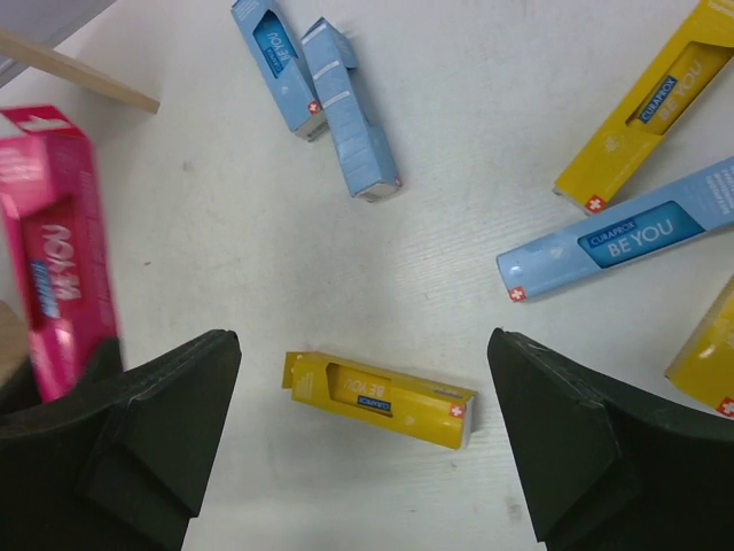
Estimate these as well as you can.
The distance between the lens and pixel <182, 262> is 21 in.
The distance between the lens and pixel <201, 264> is 20 in.
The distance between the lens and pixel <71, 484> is 3 in.
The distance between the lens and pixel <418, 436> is 14 in.
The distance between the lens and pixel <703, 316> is 12 in.
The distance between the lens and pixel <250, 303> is 19 in.
